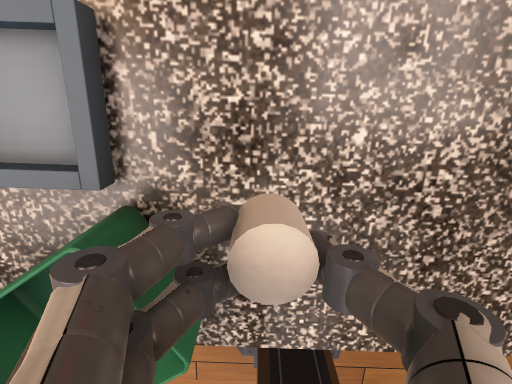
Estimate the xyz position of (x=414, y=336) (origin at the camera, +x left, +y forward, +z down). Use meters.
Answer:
(-0.043, 0.076, 0.039)

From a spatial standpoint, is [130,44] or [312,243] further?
[130,44]

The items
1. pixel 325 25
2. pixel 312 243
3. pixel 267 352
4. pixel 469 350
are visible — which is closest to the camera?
pixel 469 350

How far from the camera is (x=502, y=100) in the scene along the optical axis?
22.0 cm

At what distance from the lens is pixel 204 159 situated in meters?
0.236

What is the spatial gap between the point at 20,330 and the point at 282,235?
0.305 m

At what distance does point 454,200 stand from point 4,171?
0.367m

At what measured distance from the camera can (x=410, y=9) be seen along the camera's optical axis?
0.661ft

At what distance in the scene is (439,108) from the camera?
222 mm

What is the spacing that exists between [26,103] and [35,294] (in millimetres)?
181

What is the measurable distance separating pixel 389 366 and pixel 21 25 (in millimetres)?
1879

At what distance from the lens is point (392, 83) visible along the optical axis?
0.711 ft

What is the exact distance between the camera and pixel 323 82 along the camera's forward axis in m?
0.217

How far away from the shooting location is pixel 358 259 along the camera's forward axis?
9.9 cm

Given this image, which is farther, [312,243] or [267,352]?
[267,352]

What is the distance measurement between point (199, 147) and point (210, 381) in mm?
1704

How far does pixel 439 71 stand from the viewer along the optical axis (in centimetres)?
21.4

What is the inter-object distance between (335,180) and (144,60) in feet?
0.586

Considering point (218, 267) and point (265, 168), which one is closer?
point (218, 267)

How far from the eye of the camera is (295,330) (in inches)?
11.38

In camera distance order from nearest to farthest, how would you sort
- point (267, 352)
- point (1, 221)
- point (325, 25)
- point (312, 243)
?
point (312, 243), point (325, 25), point (1, 221), point (267, 352)

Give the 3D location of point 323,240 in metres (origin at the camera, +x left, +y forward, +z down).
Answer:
(-0.027, 0.113, 0.019)

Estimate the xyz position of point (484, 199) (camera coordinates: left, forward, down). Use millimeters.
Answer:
(-198, 244, 6)
